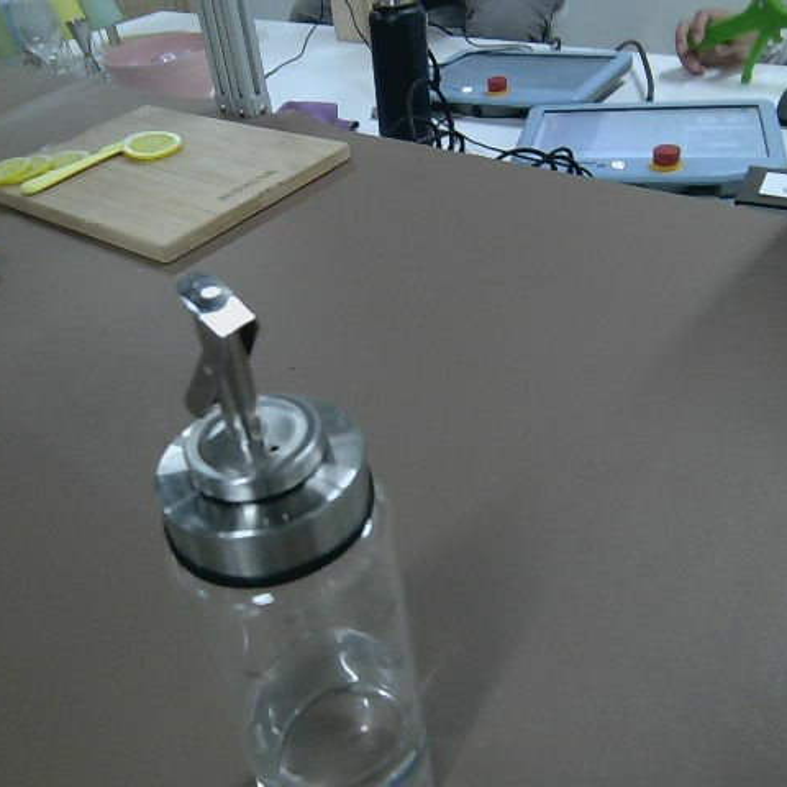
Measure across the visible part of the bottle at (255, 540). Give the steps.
Physical size ≈ 5.3 cm
Edges: (172, 556), (388, 516)
Size in the image = √((388 - 172)² + (556 - 516)²) = 220 px
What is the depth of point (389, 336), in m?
0.506
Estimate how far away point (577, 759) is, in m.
0.277
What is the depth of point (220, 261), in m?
0.618
